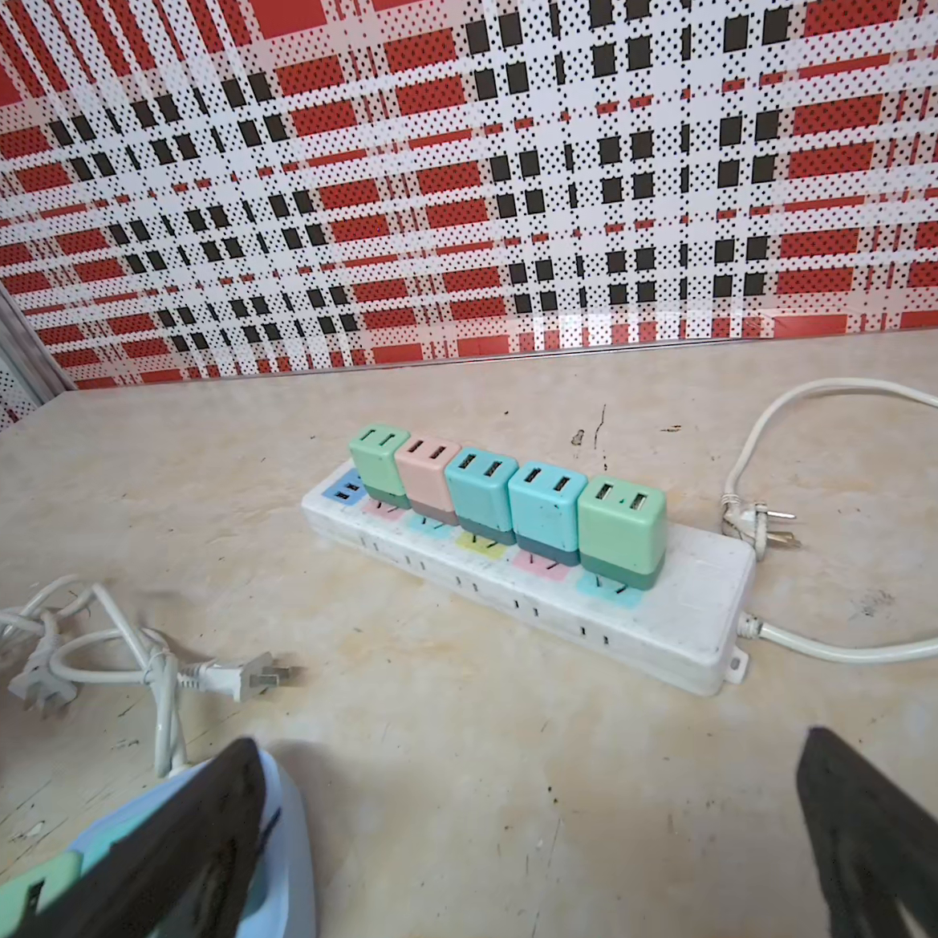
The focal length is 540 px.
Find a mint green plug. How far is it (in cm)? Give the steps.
Location: (623, 511)
Edges: (609, 578), (633, 483)
Apparent size = √((633 - 609)² + (578 - 483)²) = 98 px
Actual size ≈ 4.9 cm
Distance = focal length × actual size / apparent size = 540 × 4.9 / 98 = 27.0 cm
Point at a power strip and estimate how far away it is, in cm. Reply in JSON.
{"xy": [667, 628], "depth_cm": 25.9}
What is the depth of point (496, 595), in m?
0.313
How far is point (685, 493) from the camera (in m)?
0.378
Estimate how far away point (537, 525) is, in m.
0.296
